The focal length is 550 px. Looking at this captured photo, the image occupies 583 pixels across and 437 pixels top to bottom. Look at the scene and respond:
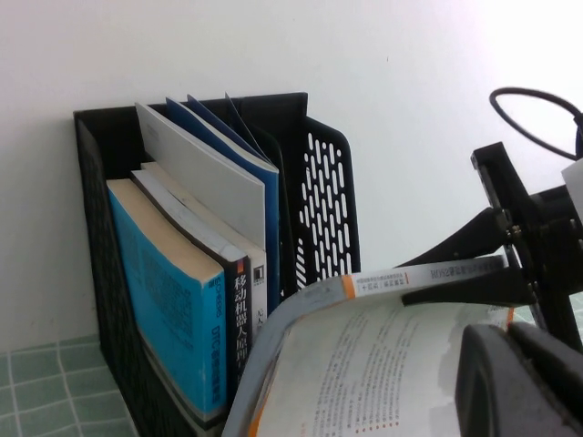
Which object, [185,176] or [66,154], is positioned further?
[66,154]

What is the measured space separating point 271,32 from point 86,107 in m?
0.200

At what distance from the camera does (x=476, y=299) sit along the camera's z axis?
0.994 ft

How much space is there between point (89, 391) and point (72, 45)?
13.31 inches

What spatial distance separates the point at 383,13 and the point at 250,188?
0.369 meters

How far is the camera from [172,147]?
0.449 metres

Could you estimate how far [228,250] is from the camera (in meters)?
0.356

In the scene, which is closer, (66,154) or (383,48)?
(66,154)

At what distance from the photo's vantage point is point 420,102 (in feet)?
2.326

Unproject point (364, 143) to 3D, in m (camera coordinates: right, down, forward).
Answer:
(0.090, -0.102, 0.698)

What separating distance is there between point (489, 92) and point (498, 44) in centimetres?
6.4

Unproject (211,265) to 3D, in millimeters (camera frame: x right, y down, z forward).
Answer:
(-51, 26, 351)

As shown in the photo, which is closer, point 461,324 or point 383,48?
point 461,324

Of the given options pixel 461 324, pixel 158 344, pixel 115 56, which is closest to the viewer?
pixel 461 324

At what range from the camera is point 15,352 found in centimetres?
60.3

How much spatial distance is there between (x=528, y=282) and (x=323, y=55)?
386 mm

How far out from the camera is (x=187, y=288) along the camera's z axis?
0.350m

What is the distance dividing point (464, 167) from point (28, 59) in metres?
0.576

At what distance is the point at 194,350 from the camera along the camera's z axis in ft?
1.213

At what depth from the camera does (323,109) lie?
647 mm

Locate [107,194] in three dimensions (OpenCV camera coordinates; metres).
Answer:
(-0.148, -0.024, 0.447)

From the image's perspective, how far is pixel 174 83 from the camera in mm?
552

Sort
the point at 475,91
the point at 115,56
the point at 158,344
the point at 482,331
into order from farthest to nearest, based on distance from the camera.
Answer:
1. the point at 475,91
2. the point at 115,56
3. the point at 158,344
4. the point at 482,331
